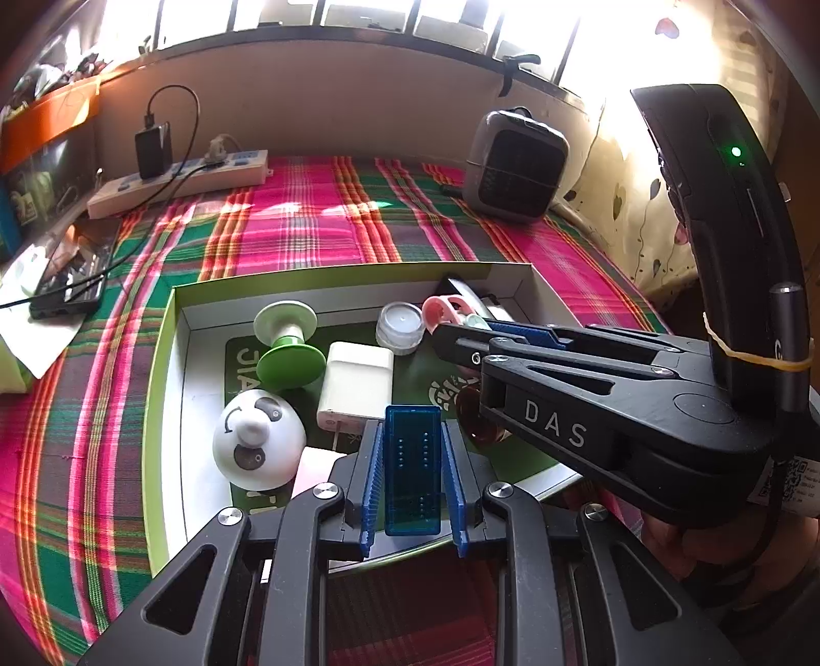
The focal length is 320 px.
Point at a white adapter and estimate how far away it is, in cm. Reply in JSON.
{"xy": [356, 390], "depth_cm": 13.8}
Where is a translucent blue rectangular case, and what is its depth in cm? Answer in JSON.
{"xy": [413, 461], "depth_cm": 11.1}
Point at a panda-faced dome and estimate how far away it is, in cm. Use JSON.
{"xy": [257, 441], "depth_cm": 11.0}
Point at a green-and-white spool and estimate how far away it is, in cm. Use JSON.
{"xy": [287, 344], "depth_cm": 13.7}
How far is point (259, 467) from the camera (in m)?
0.11
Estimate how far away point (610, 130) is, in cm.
39.6
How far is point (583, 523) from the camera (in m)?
0.06
